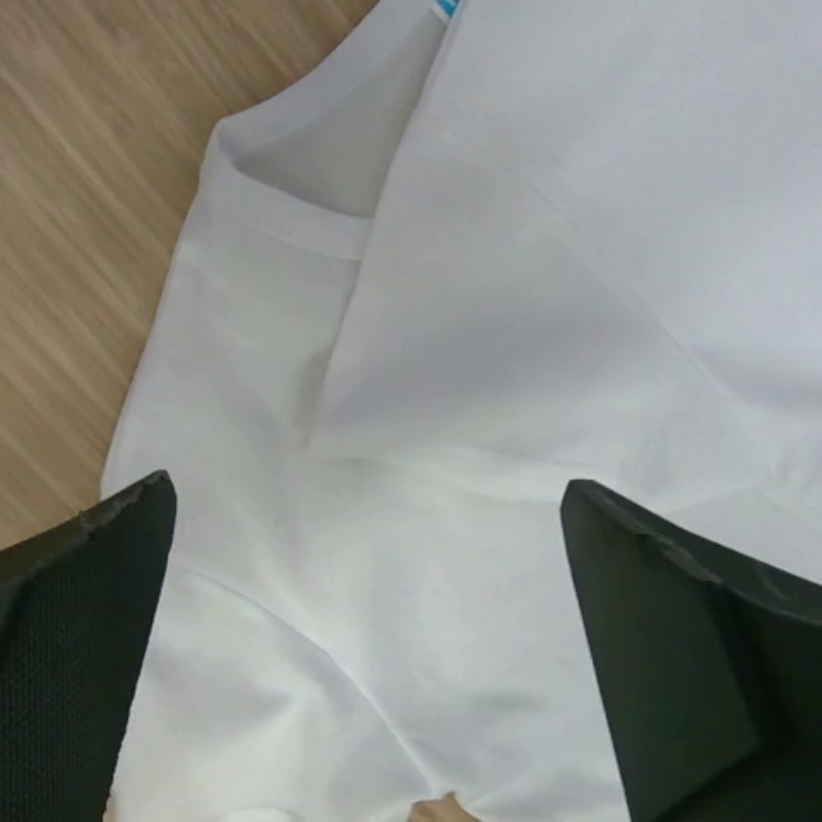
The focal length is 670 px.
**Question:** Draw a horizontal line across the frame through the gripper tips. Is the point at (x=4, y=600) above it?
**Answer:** No.

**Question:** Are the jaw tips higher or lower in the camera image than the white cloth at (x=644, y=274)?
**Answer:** In the camera image, the jaw tips appear lower than the white cloth at (x=644, y=274).

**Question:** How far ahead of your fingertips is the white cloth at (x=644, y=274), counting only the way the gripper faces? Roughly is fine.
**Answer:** That'd be 11 cm.

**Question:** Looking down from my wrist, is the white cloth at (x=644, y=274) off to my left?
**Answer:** No.

